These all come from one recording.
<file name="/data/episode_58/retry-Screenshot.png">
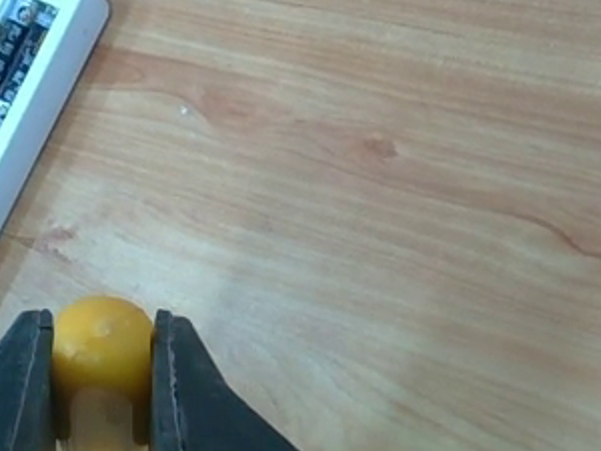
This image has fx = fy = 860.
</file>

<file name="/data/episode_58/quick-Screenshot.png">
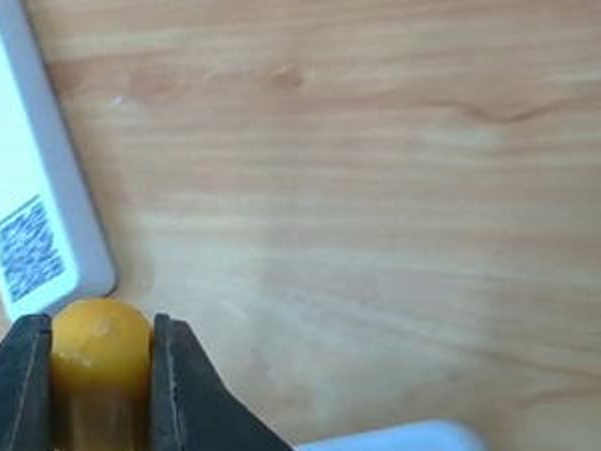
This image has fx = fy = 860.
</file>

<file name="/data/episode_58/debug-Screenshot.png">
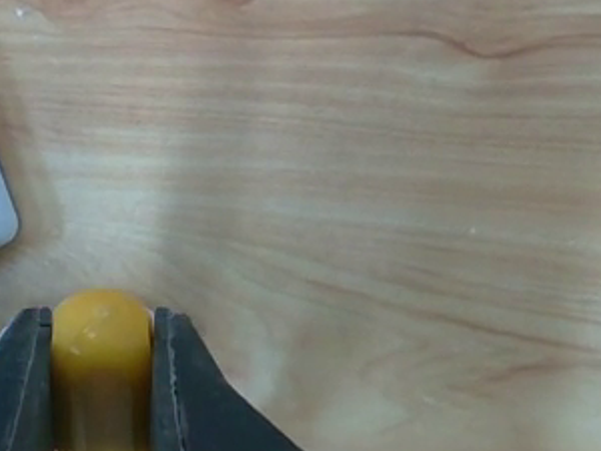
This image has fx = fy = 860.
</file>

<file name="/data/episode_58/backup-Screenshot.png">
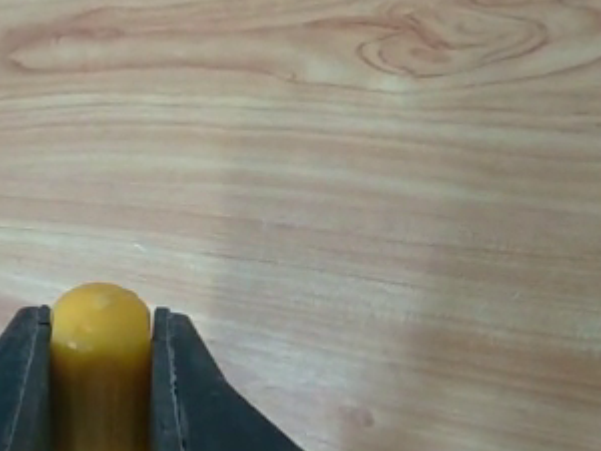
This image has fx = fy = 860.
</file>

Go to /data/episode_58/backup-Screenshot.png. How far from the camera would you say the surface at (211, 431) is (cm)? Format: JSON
{"estimate_cm": 9.2}
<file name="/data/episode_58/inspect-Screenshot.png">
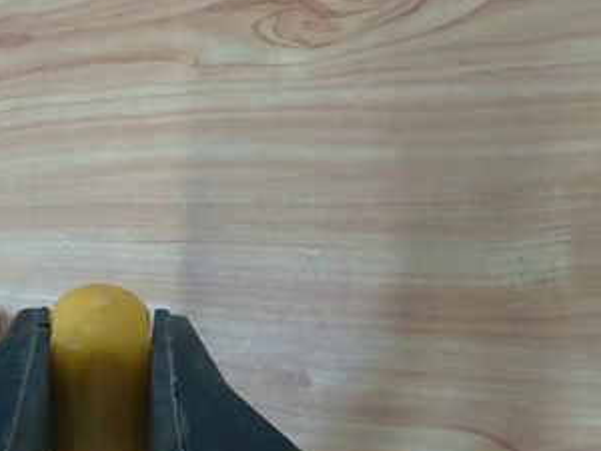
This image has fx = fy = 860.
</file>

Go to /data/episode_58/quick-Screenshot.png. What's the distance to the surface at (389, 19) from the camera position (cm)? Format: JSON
{"estimate_cm": 24.1}
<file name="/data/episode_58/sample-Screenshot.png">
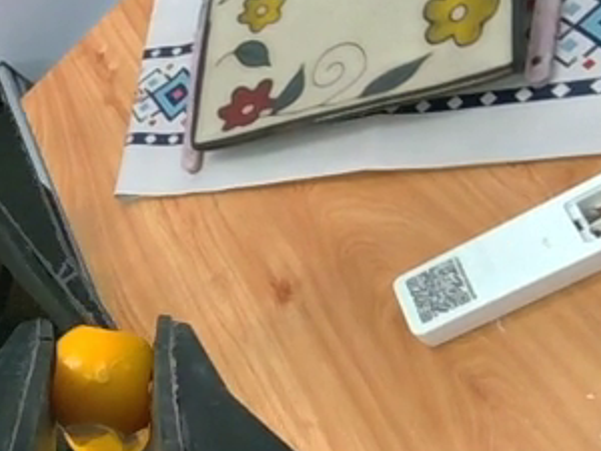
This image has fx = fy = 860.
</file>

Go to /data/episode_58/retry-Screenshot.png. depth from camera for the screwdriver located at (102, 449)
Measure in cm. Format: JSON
{"estimate_cm": 12.7}
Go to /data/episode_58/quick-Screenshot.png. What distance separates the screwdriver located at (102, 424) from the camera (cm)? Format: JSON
{"estimate_cm": 12.3}
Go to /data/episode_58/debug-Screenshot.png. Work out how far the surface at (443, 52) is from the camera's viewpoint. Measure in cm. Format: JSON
{"estimate_cm": 19.9}
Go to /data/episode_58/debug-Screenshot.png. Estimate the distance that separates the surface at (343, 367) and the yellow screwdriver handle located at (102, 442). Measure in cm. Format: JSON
{"estimate_cm": 9.0}
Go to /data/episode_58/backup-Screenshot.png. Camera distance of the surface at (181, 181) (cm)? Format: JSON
{"estimate_cm": 26.1}
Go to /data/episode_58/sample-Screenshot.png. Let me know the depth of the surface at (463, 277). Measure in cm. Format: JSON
{"estimate_cm": 44.5}
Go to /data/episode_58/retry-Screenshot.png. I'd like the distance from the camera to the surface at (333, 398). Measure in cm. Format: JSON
{"estimate_cm": 24.9}
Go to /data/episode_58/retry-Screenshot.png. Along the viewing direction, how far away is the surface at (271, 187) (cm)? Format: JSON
{"estimate_cm": 26.5}
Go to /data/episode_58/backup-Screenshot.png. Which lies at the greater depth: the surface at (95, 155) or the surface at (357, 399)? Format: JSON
{"estimate": "surface at (95, 155)"}
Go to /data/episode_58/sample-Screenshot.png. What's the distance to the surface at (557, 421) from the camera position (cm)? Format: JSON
{"estimate_cm": 41.7}
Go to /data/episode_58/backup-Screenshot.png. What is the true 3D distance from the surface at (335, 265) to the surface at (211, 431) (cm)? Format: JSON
{"estimate_cm": 15.1}
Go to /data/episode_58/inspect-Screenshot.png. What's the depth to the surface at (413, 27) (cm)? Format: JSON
{"estimate_cm": 23.6}
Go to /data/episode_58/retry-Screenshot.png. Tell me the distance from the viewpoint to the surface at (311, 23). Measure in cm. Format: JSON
{"estimate_cm": 27.1}
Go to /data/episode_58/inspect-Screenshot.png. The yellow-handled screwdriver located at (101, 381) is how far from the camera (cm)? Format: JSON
{"estimate_cm": 12.1}
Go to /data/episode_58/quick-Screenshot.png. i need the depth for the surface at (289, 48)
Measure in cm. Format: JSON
{"estimate_cm": 25.4}
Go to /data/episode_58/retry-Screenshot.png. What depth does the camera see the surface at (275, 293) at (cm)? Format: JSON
{"estimate_cm": 25.9}
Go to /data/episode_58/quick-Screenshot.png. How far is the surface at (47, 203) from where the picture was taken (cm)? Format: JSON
{"estimate_cm": 26.6}
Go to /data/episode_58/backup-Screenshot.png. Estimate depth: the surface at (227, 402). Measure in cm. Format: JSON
{"estimate_cm": 10.2}
